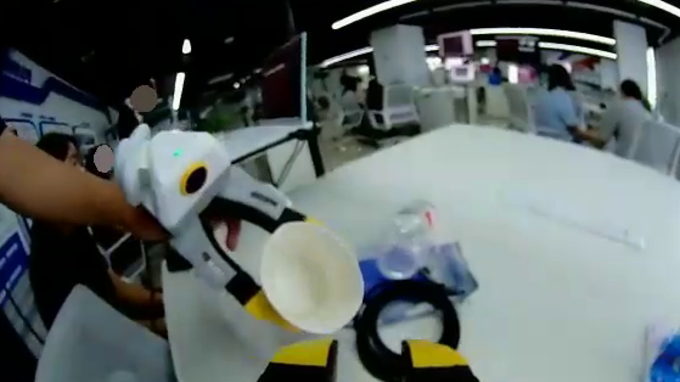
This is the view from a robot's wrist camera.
The packet appears at a camera distance of 284 mm.
Seen from the camera, the bottle lies at a depth of 289 mm.
The cup is roughly 83 mm across.
The distance from the camera to the cup is 184 mm.
The z-distance from the camera to the table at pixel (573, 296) is 222 mm.
